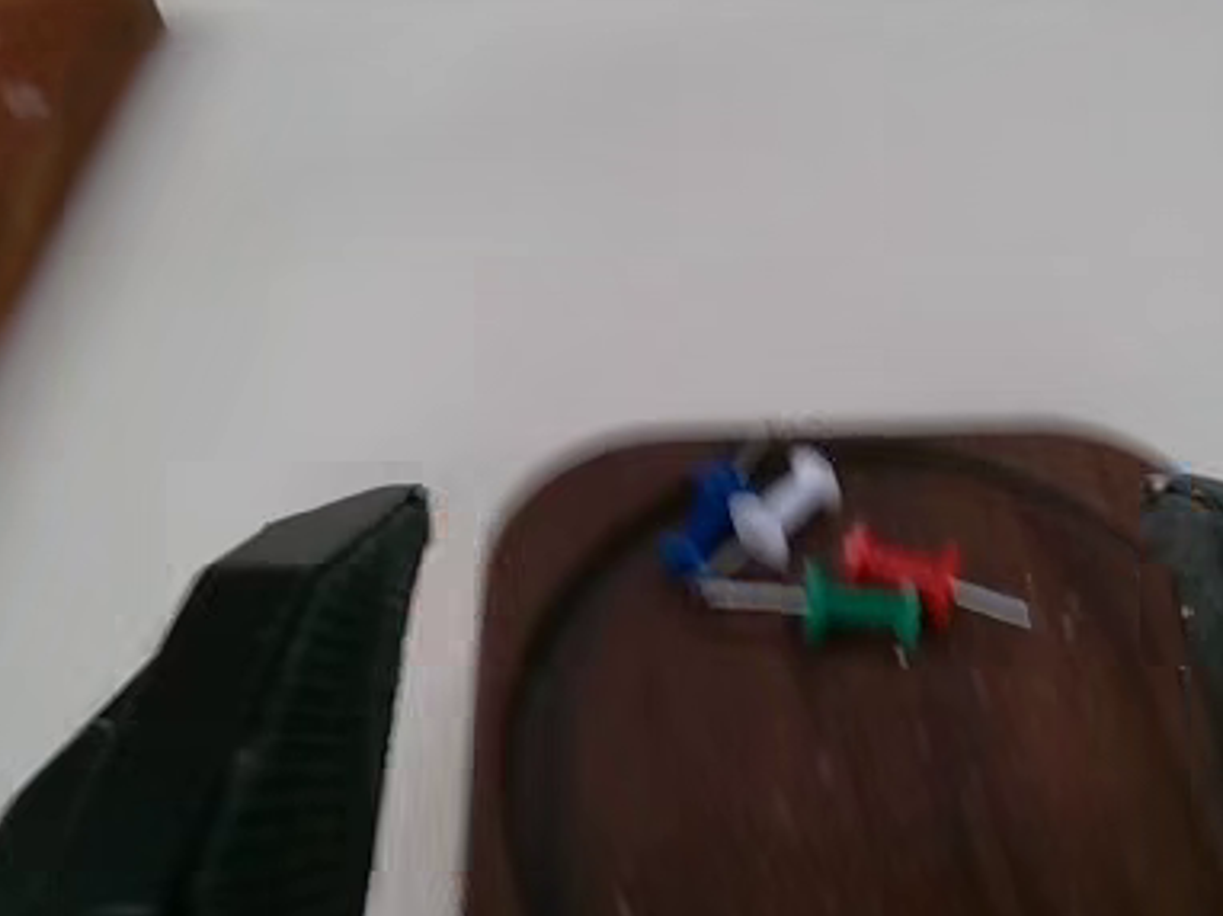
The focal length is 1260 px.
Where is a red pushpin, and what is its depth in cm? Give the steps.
Position in the image: (875, 562)
Edge pixels: (850, 533), (1018, 627)
Size in the image = √((1018 − 850)² + (627 − 533)²) = 193 px
Real size ≈ 2.3 cm
Distance from the camera = focal length × real size / size in the image = 1260 × 2.3 / 193 = 15.0 cm
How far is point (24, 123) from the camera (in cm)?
19.6
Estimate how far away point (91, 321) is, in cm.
18.8
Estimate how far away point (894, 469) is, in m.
0.164
